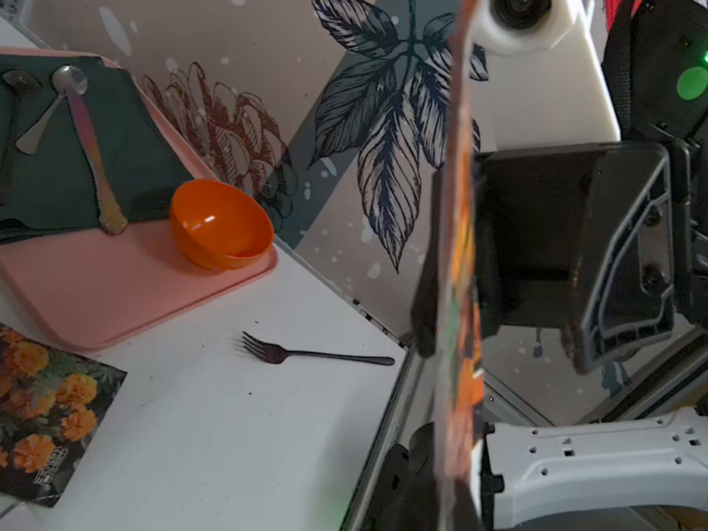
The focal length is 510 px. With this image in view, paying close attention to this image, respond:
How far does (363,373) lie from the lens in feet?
2.13

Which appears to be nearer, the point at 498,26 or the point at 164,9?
the point at 498,26

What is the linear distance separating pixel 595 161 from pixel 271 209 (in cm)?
64.8

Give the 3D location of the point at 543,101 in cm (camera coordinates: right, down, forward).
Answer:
(7.6, -6.2, 19.2)

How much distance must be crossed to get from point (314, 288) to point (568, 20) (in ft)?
1.83

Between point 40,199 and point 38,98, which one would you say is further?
point 38,98

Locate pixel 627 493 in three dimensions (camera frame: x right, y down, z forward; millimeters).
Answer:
(220, 170, 401)

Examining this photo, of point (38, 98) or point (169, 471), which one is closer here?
point (169, 471)

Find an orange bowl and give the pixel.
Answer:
(220,225)

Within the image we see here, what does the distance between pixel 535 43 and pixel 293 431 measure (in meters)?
0.45

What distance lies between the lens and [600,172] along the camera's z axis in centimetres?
17.7

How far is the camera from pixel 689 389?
645 mm

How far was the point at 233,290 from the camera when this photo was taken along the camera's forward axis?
620 mm

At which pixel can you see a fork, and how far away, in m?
(315, 352), 0.629 m

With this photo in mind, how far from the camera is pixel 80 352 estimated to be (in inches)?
19.18

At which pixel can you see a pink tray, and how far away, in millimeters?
(109,301), 528 millimeters

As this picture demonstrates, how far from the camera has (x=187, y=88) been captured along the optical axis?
2.471 feet

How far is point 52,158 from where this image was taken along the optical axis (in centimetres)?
59.6

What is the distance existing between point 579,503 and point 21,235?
52.7cm

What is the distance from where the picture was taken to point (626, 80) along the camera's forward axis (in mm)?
234
